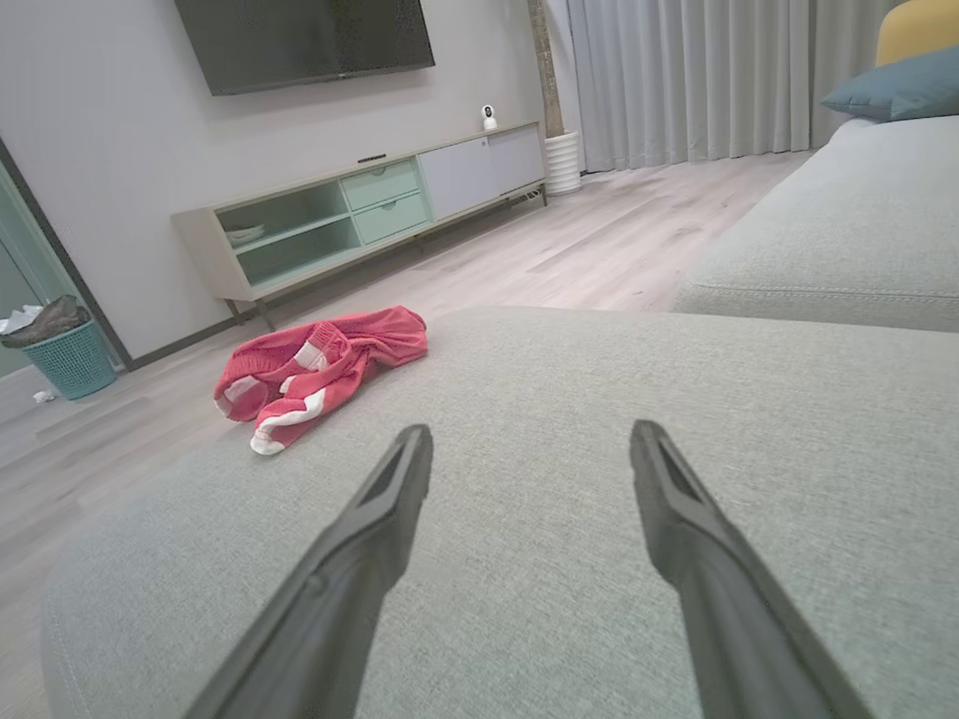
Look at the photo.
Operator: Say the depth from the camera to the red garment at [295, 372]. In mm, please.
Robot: Around 413 millimeters
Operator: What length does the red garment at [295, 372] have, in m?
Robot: Around 0.185 meters
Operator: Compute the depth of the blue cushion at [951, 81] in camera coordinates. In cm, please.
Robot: Around 114.5 centimeters
